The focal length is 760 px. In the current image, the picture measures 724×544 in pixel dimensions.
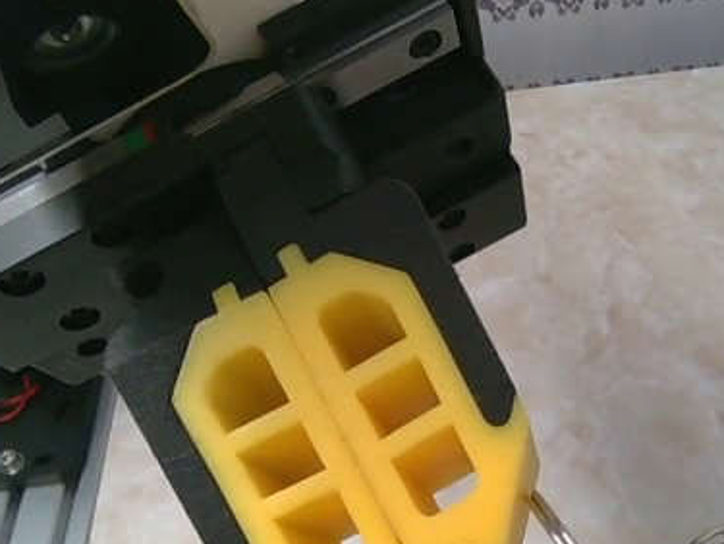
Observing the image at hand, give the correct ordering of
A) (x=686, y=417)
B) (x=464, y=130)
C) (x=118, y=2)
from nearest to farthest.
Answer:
(x=118, y=2)
(x=464, y=130)
(x=686, y=417)

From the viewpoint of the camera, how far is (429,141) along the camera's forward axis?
0.463ft

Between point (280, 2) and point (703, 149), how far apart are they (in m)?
0.53

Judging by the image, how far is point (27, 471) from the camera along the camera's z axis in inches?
16.35

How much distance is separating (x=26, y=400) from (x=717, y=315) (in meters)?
0.41

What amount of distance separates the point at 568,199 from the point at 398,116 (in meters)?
0.43

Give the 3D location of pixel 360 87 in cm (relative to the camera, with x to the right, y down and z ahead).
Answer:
(0.0, -3.1, 13.1)

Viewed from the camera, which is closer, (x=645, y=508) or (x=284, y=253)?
(x=284, y=253)

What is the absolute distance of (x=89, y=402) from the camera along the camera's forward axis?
17.65 inches

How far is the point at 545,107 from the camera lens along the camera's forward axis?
648 mm

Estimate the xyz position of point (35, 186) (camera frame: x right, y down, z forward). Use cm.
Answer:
(-5.0, -1.3, 12.3)

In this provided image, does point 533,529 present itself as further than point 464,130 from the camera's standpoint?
Yes

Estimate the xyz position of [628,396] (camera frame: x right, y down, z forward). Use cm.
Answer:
(15.0, 7.0, 41.2)

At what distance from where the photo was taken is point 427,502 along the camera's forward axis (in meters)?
0.11

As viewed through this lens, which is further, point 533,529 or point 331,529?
point 533,529

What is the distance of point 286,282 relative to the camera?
111 mm

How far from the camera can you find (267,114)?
0.12 metres

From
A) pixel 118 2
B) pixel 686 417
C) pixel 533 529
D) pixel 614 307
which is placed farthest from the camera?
pixel 614 307

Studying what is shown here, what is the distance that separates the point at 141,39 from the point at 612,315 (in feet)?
1.35

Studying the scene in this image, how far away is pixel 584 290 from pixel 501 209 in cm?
33.8

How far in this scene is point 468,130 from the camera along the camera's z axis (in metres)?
0.14

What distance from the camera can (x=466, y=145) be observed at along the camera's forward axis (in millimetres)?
147

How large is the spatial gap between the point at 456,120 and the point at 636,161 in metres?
0.48
